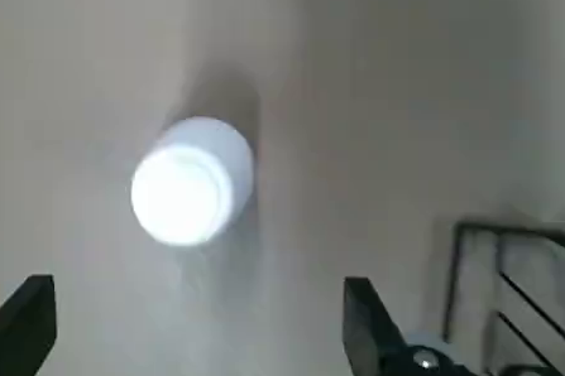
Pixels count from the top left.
Grasp planning: width of the white cup? Use cm. Round it.
Answer:
around 6 cm
What is the depth value of the white cup? Use cm. Round it.
Answer:
around 26 cm
